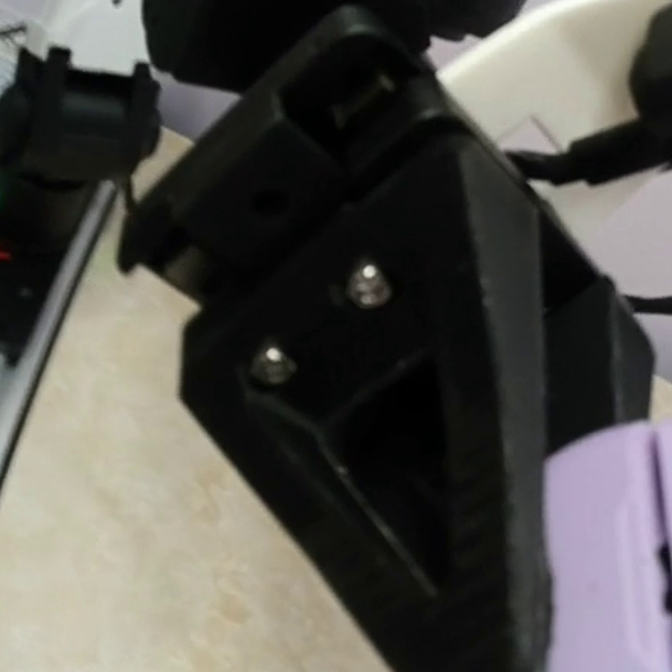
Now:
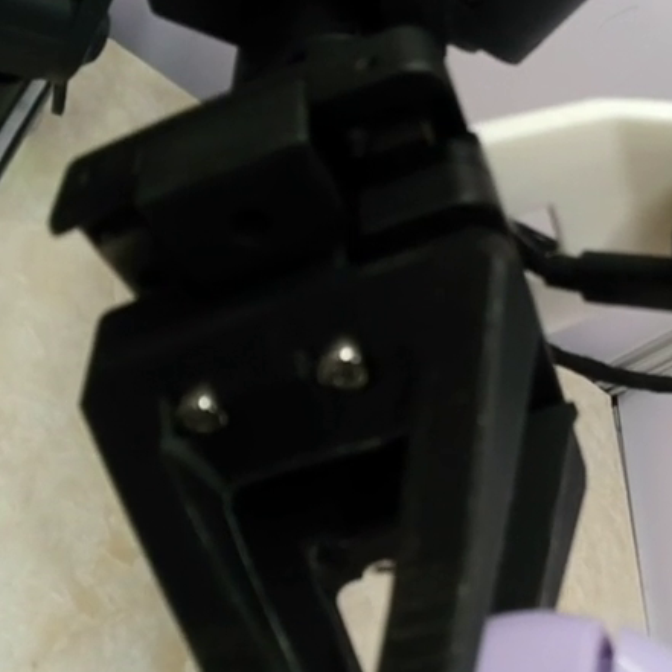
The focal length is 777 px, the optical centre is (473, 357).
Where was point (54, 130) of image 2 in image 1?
hidden
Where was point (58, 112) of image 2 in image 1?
[128, 207]
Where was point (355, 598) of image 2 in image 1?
hidden
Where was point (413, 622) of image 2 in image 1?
moved
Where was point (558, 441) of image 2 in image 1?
moved
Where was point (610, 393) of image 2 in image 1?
out of view
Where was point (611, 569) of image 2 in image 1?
out of view
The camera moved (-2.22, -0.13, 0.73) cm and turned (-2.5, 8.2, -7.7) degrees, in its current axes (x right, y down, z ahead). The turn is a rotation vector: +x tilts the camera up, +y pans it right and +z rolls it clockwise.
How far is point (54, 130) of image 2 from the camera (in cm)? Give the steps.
Match in image 1: hidden, so can't triangulate
Depth by eye ≈ 47.8 cm
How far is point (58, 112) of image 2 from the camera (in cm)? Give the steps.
Match in image 1: (128, 207)
Lens distortion: too large to triangulate
Depth by eye ≈ 45.7 cm
